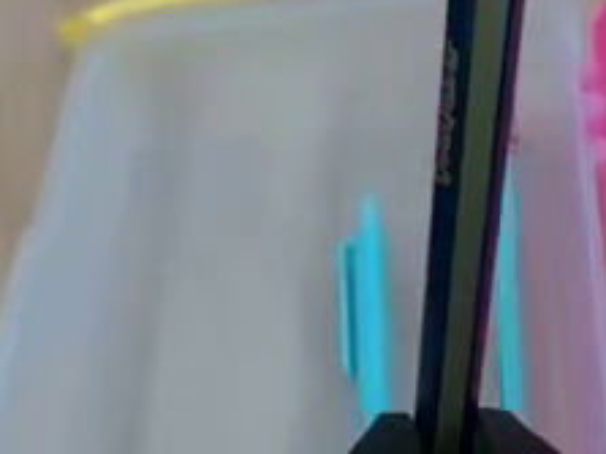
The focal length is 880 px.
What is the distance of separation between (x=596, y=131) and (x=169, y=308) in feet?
0.38

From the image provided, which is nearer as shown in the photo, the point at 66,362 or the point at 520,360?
the point at 520,360

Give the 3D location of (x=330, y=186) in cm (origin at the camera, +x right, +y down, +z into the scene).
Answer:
(0.8, -1.1, 24.9)

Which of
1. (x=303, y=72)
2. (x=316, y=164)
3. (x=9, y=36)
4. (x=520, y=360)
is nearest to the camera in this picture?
(x=520, y=360)

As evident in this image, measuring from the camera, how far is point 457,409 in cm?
9.5

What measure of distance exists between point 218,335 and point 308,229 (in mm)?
38

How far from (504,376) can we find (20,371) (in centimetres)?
11.3

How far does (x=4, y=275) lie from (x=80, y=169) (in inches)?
1.46

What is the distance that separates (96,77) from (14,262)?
0.06 meters

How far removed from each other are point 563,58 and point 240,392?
4.50 inches

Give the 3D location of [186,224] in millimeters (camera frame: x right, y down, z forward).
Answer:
(-33, 0, 252)

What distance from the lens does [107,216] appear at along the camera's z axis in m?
0.25

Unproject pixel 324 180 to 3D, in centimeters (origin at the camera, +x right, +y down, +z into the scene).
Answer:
(0.6, -1.3, 25.0)

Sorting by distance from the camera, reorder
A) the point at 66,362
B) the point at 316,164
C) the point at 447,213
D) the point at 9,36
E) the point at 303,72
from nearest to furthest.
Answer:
1. the point at 447,213
2. the point at 66,362
3. the point at 316,164
4. the point at 303,72
5. the point at 9,36

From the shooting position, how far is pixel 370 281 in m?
0.22

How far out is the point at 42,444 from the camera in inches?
8.13

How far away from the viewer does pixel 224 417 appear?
0.703ft

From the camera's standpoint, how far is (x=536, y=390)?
197mm

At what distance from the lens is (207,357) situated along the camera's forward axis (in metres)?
0.23

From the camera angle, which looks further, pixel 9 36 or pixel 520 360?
pixel 9 36

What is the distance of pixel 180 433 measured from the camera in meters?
0.21

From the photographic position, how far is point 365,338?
214 millimetres
